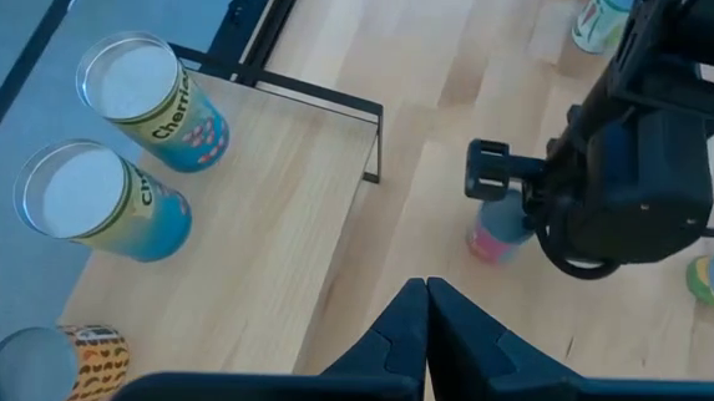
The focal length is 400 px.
If this photo were rotated 180 degrees, would the orange-patterned can at x=55, y=367 end up right of centre?
=> yes
If a gradient fades the image to black at its bottom edge, which of the blue-and-yellow can at x=89, y=201 or the orange-patterned can at x=55, y=367 would be dimmed more?
=> the orange-patterned can
